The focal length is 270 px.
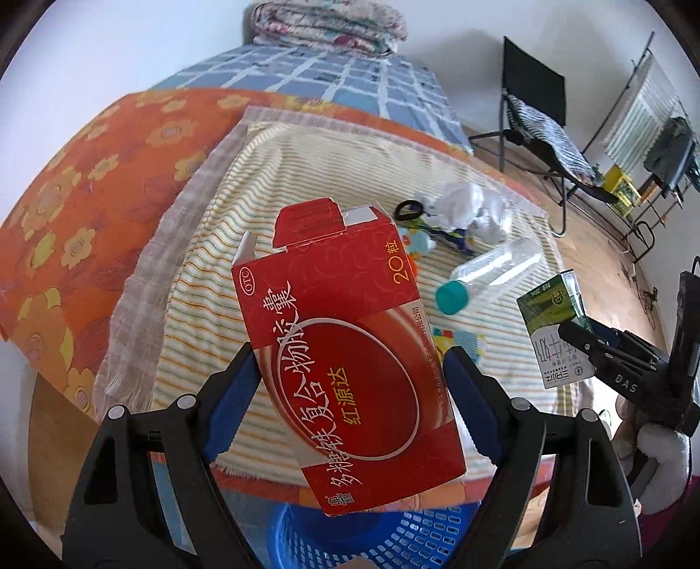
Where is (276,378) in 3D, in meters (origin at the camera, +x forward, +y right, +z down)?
(0.100, -0.030, 0.041)

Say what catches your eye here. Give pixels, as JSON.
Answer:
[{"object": "orange bedspread", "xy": [88, 175]}, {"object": "blue basket", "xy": [394, 534]}]

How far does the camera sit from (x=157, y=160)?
0.995 feet

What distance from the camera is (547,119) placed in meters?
0.95

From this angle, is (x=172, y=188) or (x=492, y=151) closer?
(x=172, y=188)

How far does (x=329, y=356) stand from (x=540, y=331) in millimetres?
230

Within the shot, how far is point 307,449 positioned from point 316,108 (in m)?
0.56

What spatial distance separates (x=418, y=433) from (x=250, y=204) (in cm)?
26.9

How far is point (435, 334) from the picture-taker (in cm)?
24.4

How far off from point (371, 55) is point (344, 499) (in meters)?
1.44

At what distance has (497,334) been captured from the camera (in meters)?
0.28

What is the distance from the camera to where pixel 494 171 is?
1.814 ft

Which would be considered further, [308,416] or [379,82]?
[379,82]

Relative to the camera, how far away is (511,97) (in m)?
0.96

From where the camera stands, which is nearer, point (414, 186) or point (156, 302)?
point (156, 302)

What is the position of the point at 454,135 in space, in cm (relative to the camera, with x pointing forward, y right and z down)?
(61.2, 27.4, -37.6)

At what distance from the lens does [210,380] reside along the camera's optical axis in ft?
0.26

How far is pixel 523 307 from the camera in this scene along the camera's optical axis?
23.4 cm
